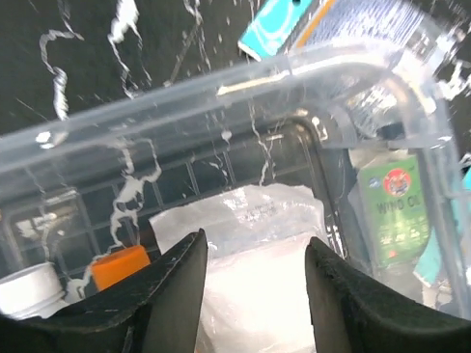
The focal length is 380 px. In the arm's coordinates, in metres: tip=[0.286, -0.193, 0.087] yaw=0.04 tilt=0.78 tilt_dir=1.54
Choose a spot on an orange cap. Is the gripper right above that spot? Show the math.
Orange cap: at (121, 264)
Spot straight below the gripper: (247, 218)
Gap right in the image ≈ -0.064 m
Gap up in the image ≈ -0.018 m
Image right, in the arm's axes = (cos(yaw), sin(yaw)) = (cos(0.04), sin(0.04)) = (0.999, 0.040)
Image up, in the arm's axes = (-sin(yaw), cos(yaw)) = (-0.040, 0.999)
Move = gap right × image right + gap up × image up = -0.064 × (0.999, 0.040) + (-0.018) × (-0.040, 0.999) = (-0.063, -0.021) m
New position = tip + move = (0.286, -0.193) + (-0.063, -0.021) = (0.223, -0.214) m
Distance to move = √((-0.063)² + (-0.021)²) = 0.066 m
Lined up (within 0.02 m)? 0.066 ≥ 0.02, so no
